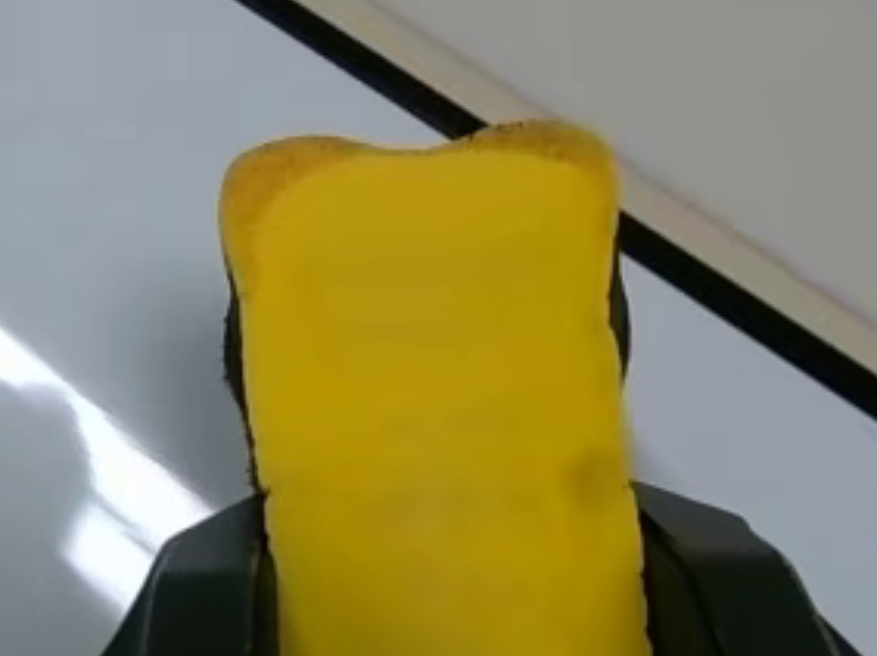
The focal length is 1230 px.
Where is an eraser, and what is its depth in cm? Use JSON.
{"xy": [455, 620], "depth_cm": 8.2}
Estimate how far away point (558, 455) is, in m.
0.086
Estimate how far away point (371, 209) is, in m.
0.097
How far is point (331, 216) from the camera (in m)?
0.097
